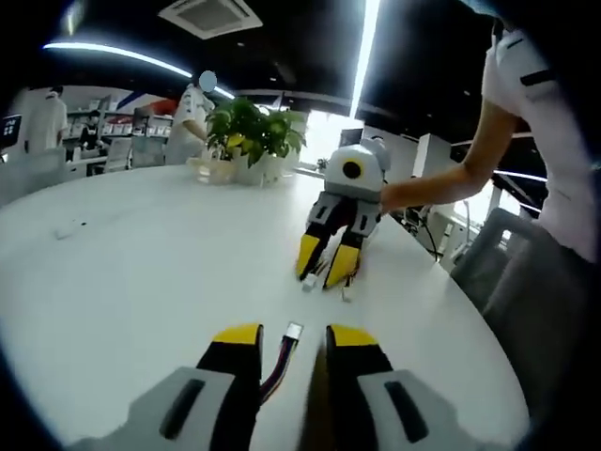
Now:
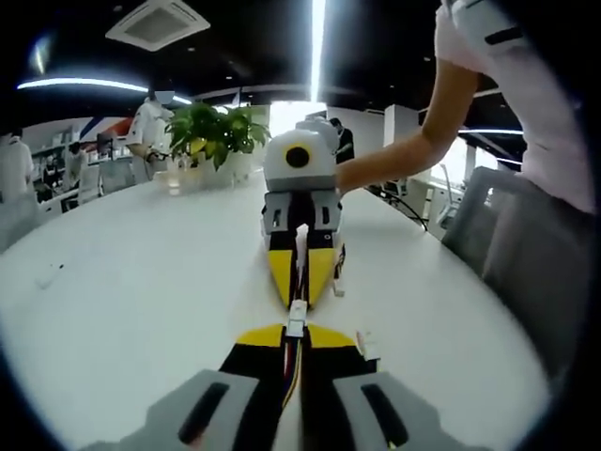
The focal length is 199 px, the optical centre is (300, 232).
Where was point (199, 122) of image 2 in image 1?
[240, 118]
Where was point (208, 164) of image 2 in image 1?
[241, 160]
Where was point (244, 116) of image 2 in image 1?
[284, 120]
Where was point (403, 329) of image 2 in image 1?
[400, 344]
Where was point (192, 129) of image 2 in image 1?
[232, 123]
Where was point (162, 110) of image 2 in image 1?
[204, 98]
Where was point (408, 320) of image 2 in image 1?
[406, 338]
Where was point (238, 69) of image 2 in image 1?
[282, 72]
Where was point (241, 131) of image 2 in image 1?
[279, 134]
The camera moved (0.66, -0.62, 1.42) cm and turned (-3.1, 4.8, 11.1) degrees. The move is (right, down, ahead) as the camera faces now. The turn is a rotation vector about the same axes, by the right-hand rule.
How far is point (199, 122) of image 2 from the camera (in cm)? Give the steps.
In image 1: (240, 118)
Lens distortion: too large to triangulate
Estimated depth ≈ 47.9 cm
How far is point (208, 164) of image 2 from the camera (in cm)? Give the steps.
In image 1: (241, 160)
Lens distortion: too large to triangulate
Estimated depth ≈ 55.0 cm
